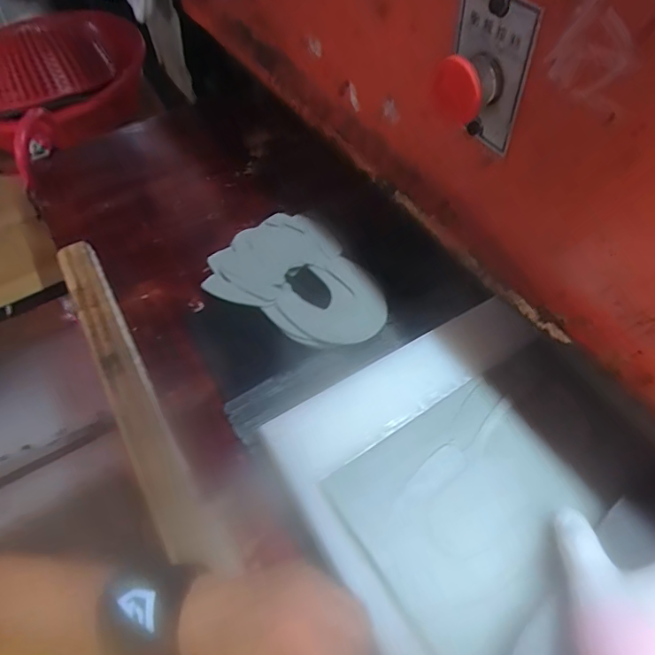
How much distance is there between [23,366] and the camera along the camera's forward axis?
1.210 metres

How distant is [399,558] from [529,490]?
103mm

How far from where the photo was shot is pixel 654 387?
1.004ft

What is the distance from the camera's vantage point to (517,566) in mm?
327

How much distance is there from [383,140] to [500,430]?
262 mm

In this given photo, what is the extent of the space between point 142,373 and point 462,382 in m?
0.287

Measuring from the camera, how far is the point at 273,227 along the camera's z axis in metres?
0.566

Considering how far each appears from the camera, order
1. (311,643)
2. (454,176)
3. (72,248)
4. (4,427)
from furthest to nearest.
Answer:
1. (4,427)
2. (72,248)
3. (454,176)
4. (311,643)

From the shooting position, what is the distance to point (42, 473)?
120.3cm

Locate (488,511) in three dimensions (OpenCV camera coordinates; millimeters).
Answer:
(111, 127, 350)

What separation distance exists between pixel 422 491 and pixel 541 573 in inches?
3.47

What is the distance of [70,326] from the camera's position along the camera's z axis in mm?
1165

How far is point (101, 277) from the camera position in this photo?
21.01 inches

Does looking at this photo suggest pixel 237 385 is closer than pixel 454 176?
No

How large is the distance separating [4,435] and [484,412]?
1.175 metres

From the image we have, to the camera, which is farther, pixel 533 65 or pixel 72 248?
pixel 72 248

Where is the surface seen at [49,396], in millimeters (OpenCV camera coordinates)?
(-663, 163, 1201)

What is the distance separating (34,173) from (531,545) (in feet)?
2.638

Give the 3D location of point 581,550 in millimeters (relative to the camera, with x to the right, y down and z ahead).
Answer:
(146, 128, 289)

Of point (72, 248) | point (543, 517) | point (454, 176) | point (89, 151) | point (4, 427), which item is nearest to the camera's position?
point (543, 517)

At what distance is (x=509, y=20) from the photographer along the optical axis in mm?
279

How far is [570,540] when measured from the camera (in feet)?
0.985

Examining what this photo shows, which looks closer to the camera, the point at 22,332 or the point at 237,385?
the point at 237,385
